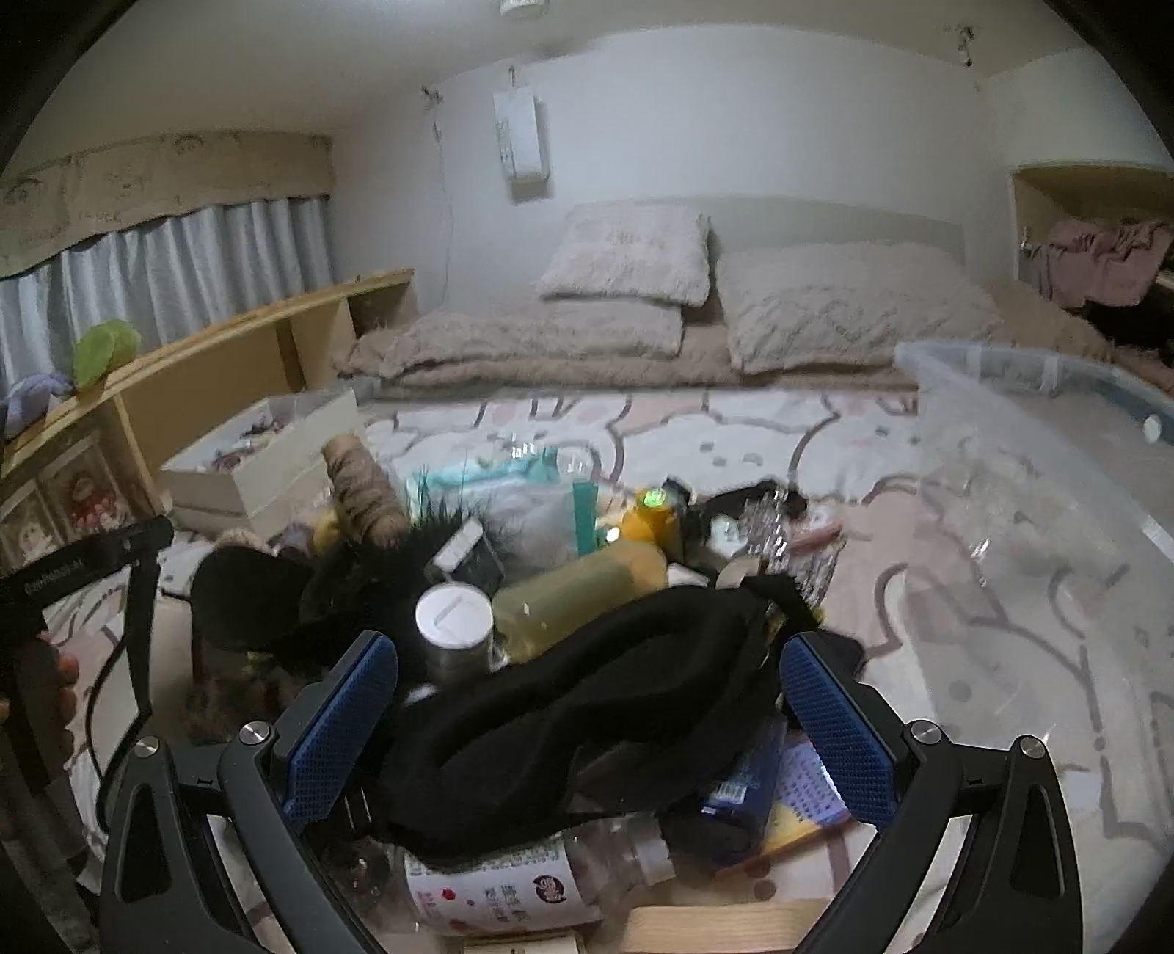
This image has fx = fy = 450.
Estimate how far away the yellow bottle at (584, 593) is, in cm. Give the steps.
True span ≈ 12.1 cm
Edge pixels: (497, 632), (666, 558)
Apparent span = √((666 − 497)² + (632 − 558)²) = 184 px
Distance from the camera = focal length × true span / apparent span = 450 × 12.1 / 184 = 29.6 cm
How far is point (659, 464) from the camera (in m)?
0.565
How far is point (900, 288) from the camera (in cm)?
70.8
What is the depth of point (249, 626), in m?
0.243
